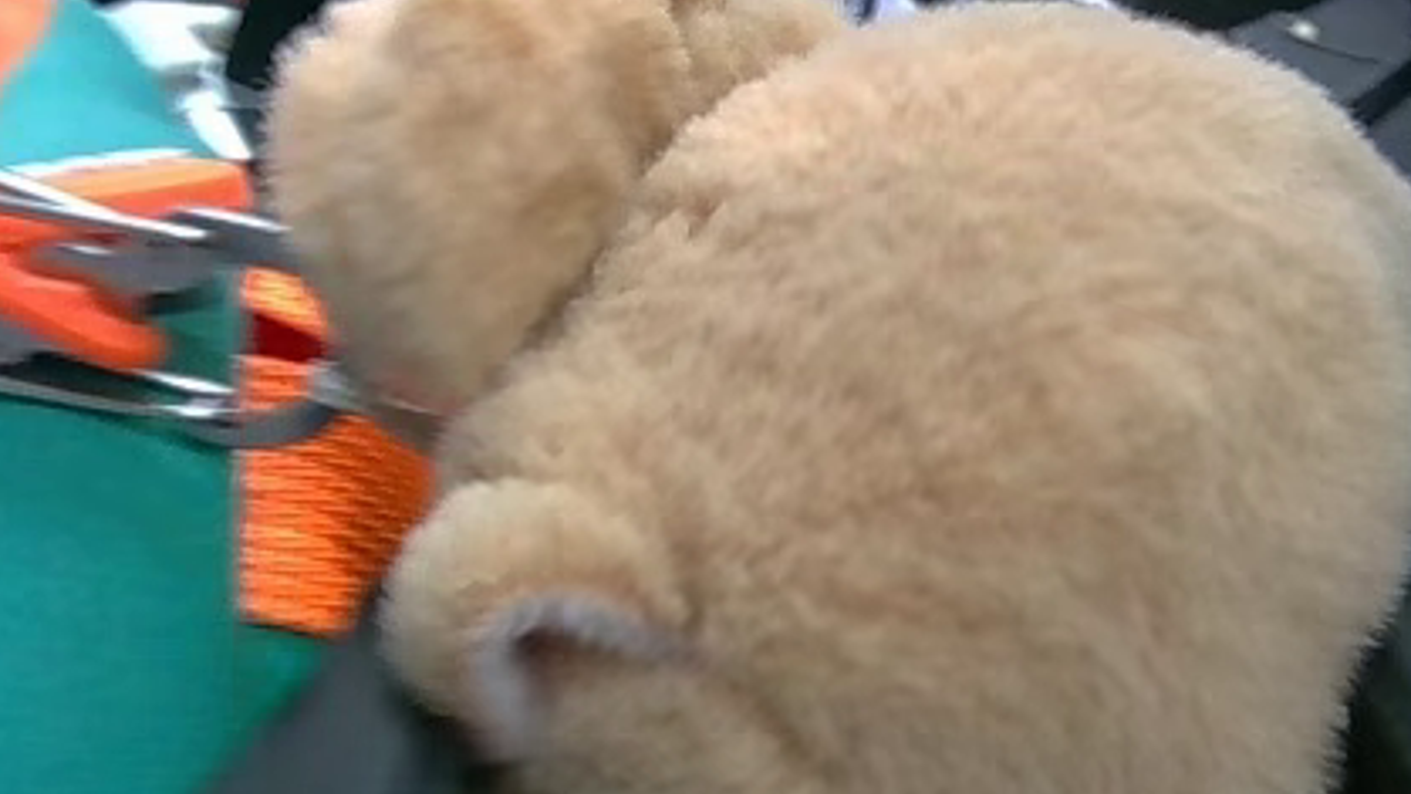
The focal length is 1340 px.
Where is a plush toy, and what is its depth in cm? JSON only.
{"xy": [950, 501], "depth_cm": 6.8}
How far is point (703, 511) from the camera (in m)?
0.069
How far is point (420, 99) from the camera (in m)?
0.073
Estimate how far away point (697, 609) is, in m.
0.069
